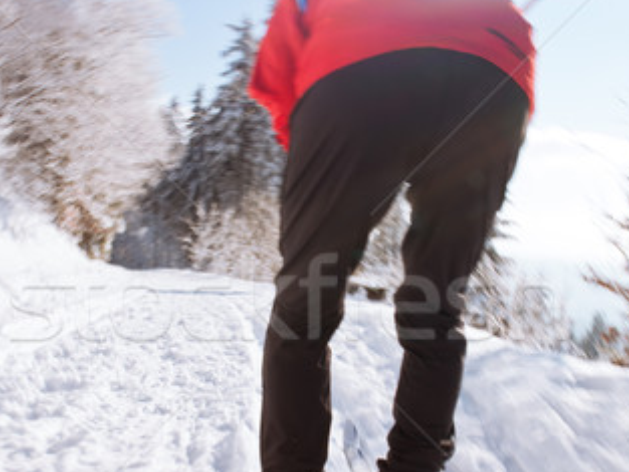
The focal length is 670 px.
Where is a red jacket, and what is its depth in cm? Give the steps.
Position in the image: (384, 23)
Opposite edges: (260, 45), (509, 1)
Size in pixels = sqrt((509 - 260)^2 + (45 - 1)^2) = 253 px
True size: about 45.4 cm
Distance from the camera = focal length * true size / size in pixels = 670 * 45.4 / 253 = 120.2 cm
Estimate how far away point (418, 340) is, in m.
1.364
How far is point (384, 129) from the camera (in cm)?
114.7
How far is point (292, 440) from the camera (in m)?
1.264
